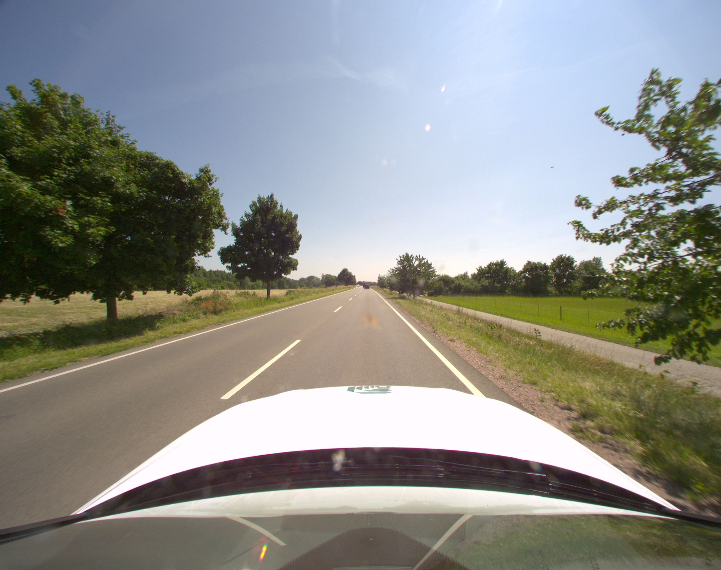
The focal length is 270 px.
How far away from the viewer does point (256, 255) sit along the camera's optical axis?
84.5ft

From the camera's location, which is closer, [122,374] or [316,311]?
[122,374]

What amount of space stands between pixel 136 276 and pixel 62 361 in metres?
3.41

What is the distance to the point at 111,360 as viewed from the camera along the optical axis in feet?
18.8

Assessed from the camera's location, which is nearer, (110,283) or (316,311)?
(110,283)

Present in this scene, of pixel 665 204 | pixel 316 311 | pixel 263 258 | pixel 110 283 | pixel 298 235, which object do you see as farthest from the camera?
pixel 298 235

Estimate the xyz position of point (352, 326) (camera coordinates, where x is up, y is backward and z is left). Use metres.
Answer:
(-1.56, -10.00, 0.47)

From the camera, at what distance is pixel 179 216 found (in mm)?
8847

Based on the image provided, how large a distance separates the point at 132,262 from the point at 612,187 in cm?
1118

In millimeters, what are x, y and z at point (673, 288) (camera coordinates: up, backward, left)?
(-64, -3332, -3801)

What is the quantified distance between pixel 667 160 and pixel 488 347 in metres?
4.62

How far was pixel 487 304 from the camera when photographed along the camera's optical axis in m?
34.7

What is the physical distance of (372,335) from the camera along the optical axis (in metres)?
8.10

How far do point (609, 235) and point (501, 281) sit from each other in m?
56.5

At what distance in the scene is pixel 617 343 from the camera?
12.1 metres

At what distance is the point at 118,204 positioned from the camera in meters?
7.72

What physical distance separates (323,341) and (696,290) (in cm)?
671

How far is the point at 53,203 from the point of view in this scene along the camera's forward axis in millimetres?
6494

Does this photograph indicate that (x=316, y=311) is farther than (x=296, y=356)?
Yes

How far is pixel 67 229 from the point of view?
666 cm

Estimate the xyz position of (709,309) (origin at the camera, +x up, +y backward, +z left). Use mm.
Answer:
(-349, -3657, -4666)

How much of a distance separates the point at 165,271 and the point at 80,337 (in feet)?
8.77

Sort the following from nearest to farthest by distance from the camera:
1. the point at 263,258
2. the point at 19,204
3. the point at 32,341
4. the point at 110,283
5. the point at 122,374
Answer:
1. the point at 122,374
2. the point at 19,204
3. the point at 32,341
4. the point at 110,283
5. the point at 263,258
